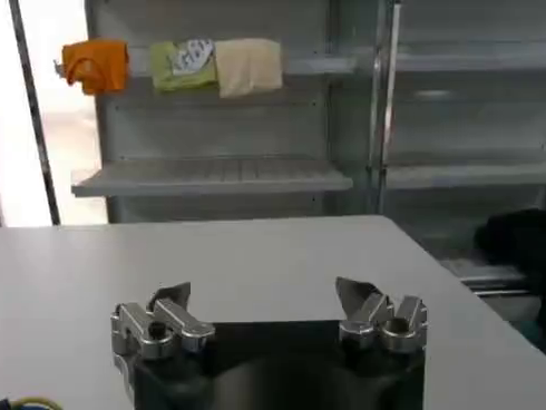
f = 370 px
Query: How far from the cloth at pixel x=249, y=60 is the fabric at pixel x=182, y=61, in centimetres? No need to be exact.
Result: Straight line: 20 centimetres.
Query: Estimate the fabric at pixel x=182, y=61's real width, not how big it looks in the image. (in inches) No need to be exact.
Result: Maybe 7 inches.
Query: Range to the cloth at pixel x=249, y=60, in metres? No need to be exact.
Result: Maybe 1.08 metres.
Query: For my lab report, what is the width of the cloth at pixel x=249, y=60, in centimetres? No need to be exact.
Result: roughly 19 centimetres
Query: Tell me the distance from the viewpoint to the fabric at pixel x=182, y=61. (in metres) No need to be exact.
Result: Roughly 1.08 metres.
